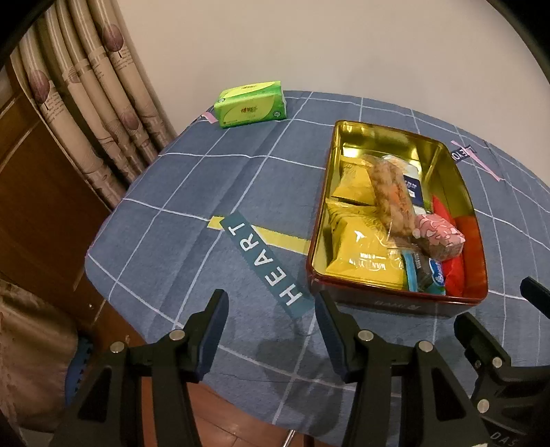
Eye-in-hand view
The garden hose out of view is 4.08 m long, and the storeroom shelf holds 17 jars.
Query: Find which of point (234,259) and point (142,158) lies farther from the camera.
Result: Point (142,158)
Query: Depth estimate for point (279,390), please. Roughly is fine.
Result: 138 mm
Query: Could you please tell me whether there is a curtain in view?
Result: Yes, a patterned curtain is hanging at the left.
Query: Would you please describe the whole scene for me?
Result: A table with a blue checked surface holds an open, gold-lined tin filled with colourful wrapped packets, and a green pack lies near the far edge. Black gripper parts reach in from the bottom and right of the view. A patterned curtain hangs at the left, beside a brown floor.
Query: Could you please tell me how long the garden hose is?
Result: The garden hose is 4.08 m long.
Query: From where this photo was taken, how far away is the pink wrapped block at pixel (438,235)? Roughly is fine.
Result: 136 mm
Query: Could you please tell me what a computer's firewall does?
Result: A firewall monitors network traffic and blocks connections that its rules don't allow.
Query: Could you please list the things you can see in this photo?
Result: I can see a checked table surface, an open tin of wrapped packets, a green pack, strips of tape, a curtain and black gripper parts.
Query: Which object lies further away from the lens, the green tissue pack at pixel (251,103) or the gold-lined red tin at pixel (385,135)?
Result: The green tissue pack
